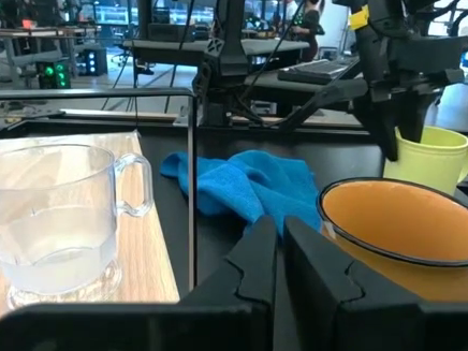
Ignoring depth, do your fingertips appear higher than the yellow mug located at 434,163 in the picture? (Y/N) N
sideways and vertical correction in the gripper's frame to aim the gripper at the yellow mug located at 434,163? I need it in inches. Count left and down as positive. (-7.8, 2.7)
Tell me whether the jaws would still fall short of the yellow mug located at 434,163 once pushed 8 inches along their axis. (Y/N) Y
